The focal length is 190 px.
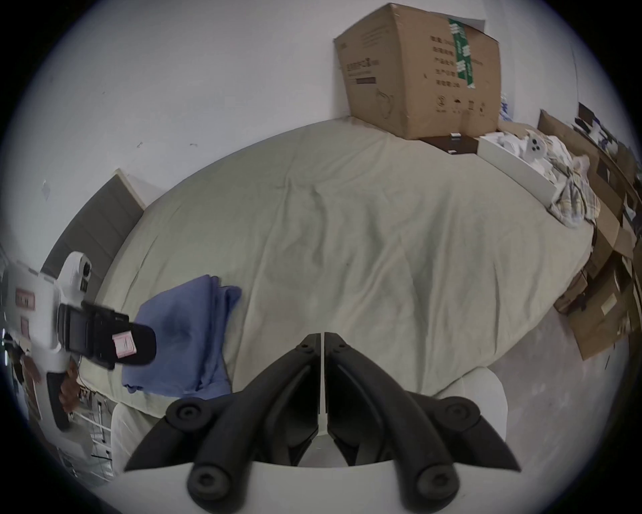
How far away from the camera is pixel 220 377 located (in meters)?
0.18

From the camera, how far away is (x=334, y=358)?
7.4 cm

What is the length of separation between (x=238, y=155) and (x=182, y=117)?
457 mm

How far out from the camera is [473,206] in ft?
0.87

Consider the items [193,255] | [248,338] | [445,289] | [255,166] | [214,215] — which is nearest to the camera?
[445,289]

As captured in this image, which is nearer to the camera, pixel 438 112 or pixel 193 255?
pixel 193 255

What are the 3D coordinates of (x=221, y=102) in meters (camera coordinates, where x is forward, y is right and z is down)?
(0.697, -0.534, -0.830)

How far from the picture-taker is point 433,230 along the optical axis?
256 mm

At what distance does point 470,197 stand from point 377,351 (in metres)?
0.33

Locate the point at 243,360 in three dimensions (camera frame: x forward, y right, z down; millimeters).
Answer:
(198, -94, 126)

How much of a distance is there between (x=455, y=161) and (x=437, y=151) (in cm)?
7.0

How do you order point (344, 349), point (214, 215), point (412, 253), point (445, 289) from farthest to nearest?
point (214, 215) > point (412, 253) > point (445, 289) > point (344, 349)

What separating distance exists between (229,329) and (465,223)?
0.39 meters

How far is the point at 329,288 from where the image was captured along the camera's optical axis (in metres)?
0.24

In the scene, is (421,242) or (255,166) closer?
(421,242)

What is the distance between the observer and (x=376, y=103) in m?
0.59

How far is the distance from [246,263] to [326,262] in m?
0.14

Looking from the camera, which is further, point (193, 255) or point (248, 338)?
point (193, 255)

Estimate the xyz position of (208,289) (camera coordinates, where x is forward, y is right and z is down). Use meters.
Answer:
(0.241, -0.162, 0.046)

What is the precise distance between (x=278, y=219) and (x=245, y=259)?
102 millimetres

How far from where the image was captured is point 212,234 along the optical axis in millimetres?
388

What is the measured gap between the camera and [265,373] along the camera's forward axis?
0.206 feet

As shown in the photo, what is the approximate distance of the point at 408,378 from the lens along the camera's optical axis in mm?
151
